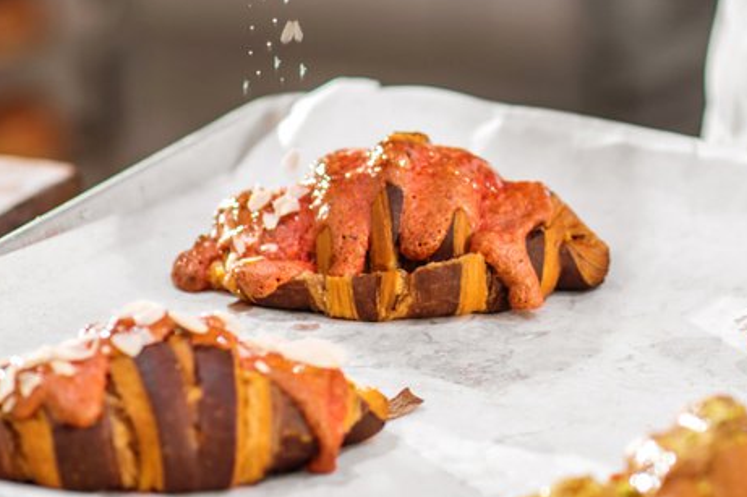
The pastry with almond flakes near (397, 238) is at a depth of 1.14 m.
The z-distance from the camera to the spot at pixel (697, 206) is 1.22 m.
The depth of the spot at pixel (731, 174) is 1.22 m.
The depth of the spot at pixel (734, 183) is 1.22 m.
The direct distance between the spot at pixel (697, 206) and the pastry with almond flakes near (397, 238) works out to 0.13 m.
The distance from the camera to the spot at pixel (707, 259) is 1.18 m.
